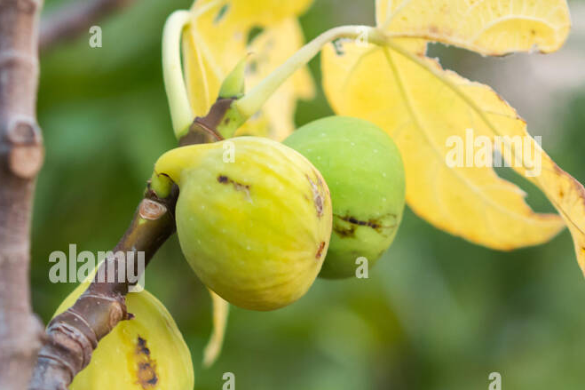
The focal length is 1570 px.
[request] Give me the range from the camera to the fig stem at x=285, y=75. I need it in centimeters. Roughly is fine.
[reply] ~38 cm
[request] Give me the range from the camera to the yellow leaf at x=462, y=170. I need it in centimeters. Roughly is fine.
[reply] ~43 cm
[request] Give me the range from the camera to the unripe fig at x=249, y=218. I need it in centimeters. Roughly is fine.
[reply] ~37 cm
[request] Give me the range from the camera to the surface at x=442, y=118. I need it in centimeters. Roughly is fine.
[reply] ~42 cm
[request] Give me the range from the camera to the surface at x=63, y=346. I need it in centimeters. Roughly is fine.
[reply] ~38 cm
